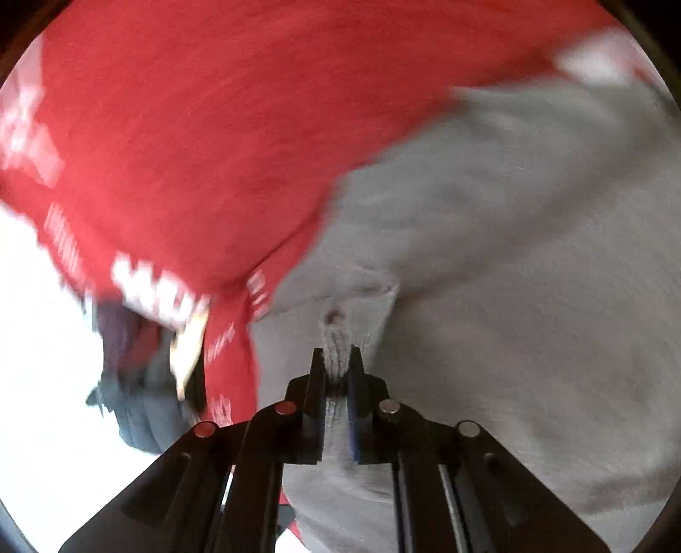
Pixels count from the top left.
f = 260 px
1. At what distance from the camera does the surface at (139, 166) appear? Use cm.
Roughly 15.9 centimeters from the viewpoint.
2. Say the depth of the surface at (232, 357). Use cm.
Roughly 48.7 centimeters.
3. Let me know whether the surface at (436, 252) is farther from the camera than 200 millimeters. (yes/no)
No
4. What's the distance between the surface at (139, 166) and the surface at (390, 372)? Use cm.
Roughly 25.3 centimeters.
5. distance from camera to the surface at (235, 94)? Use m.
About 0.120 meters from the camera.
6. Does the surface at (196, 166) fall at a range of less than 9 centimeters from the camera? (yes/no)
No
